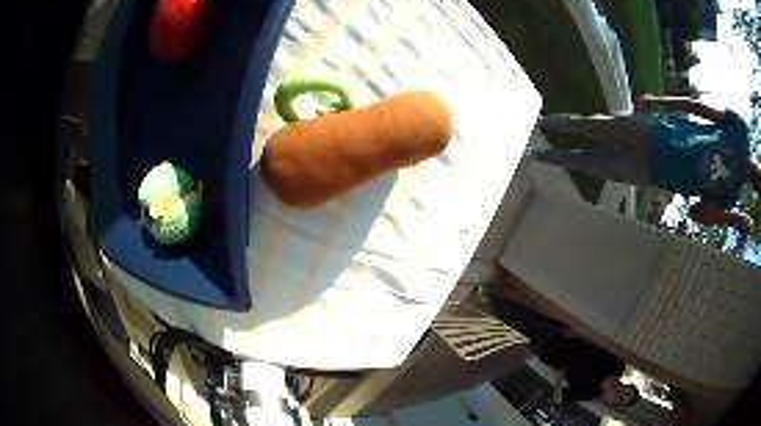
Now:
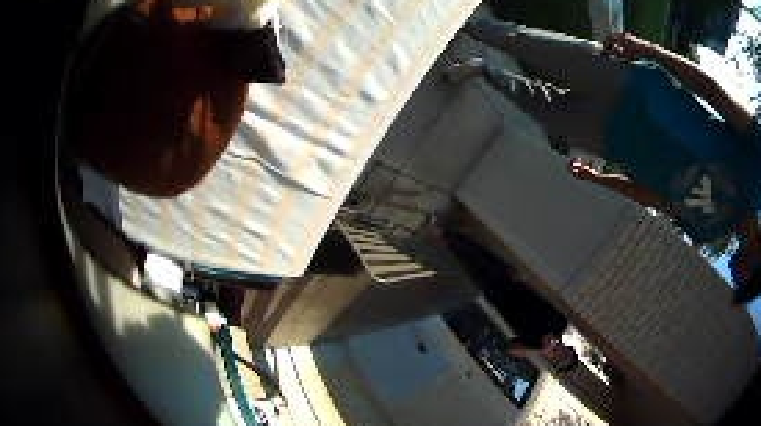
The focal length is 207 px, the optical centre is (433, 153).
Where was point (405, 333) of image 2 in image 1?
[452, 404]
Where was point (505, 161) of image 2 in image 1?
[543, 225]
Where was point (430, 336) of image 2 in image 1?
[480, 404]
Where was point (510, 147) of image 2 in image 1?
[546, 210]
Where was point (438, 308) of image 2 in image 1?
[488, 376]
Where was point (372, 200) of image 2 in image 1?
hidden
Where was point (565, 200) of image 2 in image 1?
[607, 251]
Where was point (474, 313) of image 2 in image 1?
[525, 378]
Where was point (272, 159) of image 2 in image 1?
[397, 286]
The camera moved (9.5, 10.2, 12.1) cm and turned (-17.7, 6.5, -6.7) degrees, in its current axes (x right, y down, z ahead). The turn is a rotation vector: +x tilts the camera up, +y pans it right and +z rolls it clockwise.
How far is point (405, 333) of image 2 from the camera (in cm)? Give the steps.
Same point in image 1: (452, 404)
Lens distortion: too large to triangulate
Estimated depth ≈ 292.9 cm
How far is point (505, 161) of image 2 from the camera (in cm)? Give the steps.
Same point in image 1: (543, 225)
Lens distortion: too large to triangulate
Estimated depth ≈ 164.5 cm
